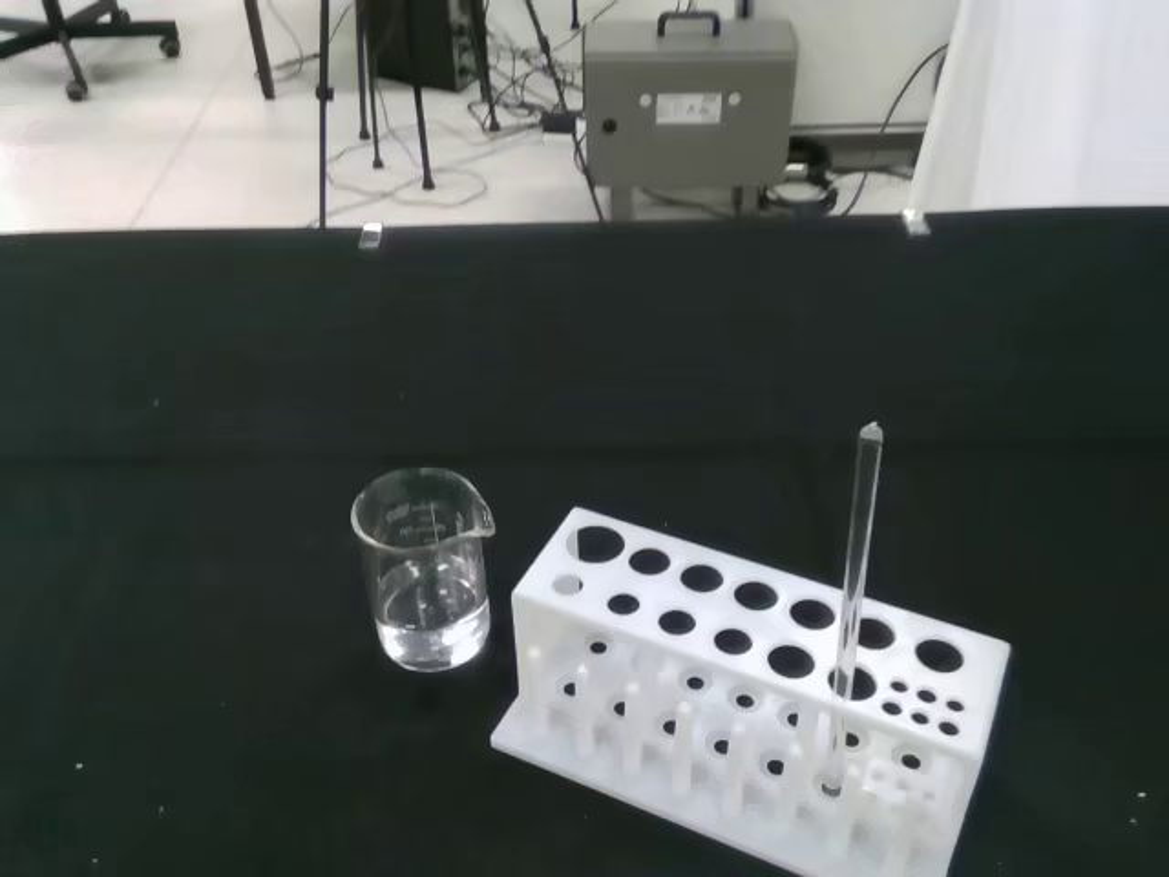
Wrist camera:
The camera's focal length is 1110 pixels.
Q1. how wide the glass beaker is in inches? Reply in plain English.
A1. The breadth of the glass beaker is about 2.4 in.

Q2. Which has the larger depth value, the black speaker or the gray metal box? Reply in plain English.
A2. Comparing the black speaker with the gray metal box, the object at greater depth is the black speaker.

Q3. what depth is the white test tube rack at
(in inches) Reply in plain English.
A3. The white test tube rack appears at a camera distance of 21.3 in.

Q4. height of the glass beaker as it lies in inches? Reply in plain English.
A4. In this pose, the height of the glass beaker is 3.8 in.

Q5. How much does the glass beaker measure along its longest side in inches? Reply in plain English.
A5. The estimate for the length of the glass beaker is 4.4 in.

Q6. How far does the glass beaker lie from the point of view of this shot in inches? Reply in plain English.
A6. The glass beaker has a depth from the camera of 25.1 in.

